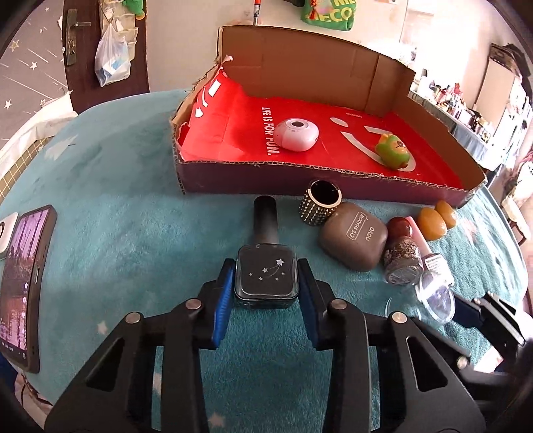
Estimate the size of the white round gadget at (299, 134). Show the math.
Real size ≈ 4.7 cm
Edge pixels: (274, 129), (317, 139)
Size in pixels = √((317 - 274)² + (139 - 129)²) = 44 px
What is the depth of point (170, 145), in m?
0.21
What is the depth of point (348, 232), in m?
0.13
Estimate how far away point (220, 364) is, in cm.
8.7
